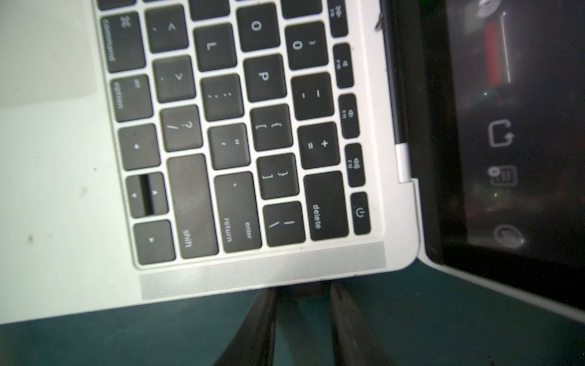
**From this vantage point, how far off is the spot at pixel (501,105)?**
0.060 meters

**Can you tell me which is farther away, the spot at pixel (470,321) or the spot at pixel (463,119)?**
the spot at pixel (470,321)

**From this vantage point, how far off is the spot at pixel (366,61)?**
0.085 meters

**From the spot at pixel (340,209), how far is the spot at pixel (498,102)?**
0.059 meters

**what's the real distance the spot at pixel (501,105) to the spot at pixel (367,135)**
0.040 meters

